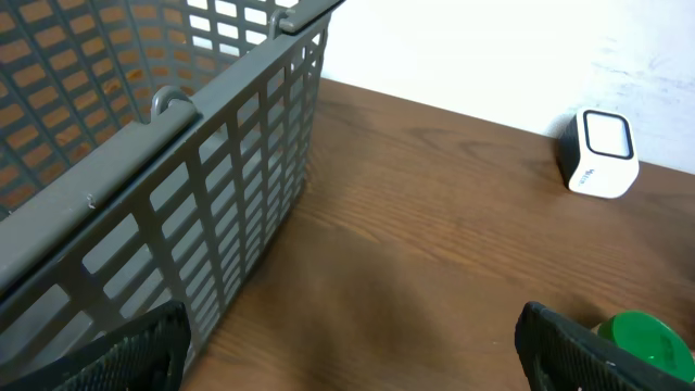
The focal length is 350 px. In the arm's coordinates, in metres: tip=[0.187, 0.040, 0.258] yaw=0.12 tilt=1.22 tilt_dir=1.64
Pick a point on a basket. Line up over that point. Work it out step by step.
Basket: at (88, 48)
Spot straight below the gripper: below the picture
Gap right in the picture ≈ -0.269 m
Gap up in the picture ≈ 0.330 m
Picture right, in the arm's axes = (cos(yaw), sin(yaw)) = (cos(0.12), sin(0.12)) = (0.993, 0.120)
Picture up, in the arm's axes = (-sin(yaw), cos(yaw)) = (-0.120, 0.993)
Move = gap right × picture right + gap up × picture up = -0.269 × (0.993, 0.120) + 0.330 × (-0.120, 0.993) = (-0.307, 0.295) m
Target = tip + move = (0.187, 0.040) + (-0.307, 0.295) = (-0.120, 0.335) m
Length of the move = √((-0.307)² + 0.295²) = 0.426 m
Lined up before moving (within 0.02 m)? 0.426 ≥ 0.02, so no
